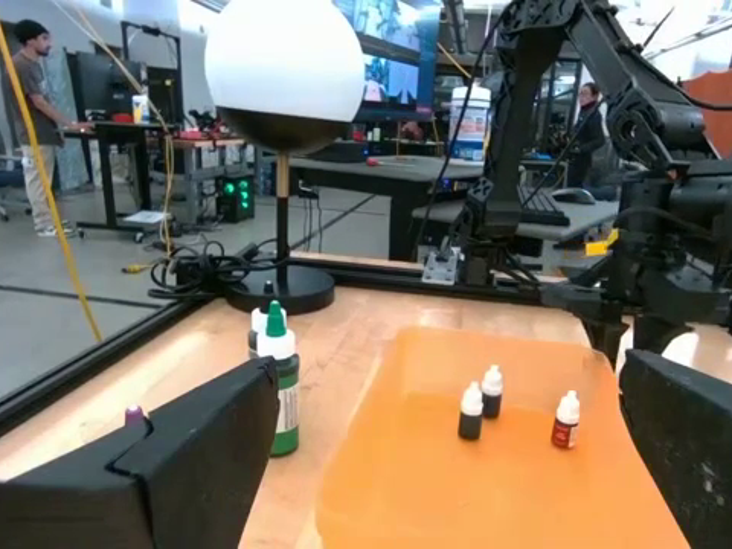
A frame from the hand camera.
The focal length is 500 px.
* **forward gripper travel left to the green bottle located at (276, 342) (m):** 0.22
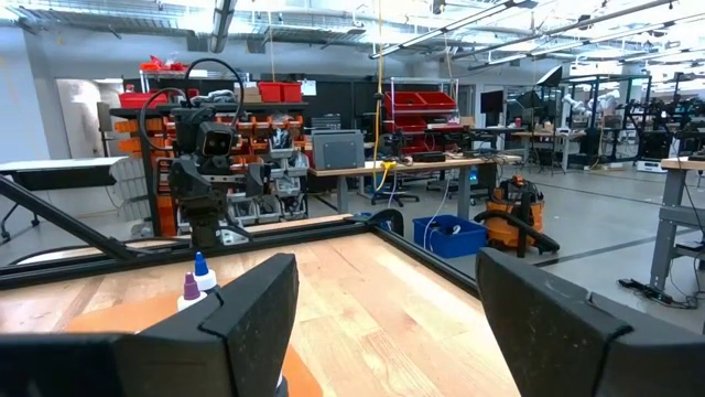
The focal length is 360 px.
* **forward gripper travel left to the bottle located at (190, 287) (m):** 0.23
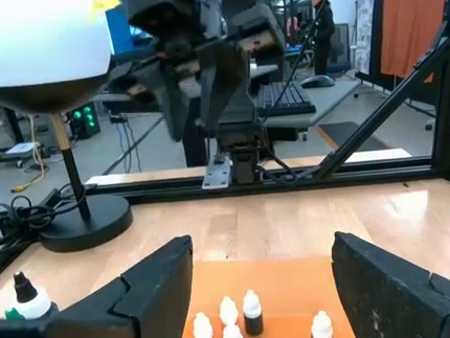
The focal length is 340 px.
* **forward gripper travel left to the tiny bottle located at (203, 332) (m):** 0.15
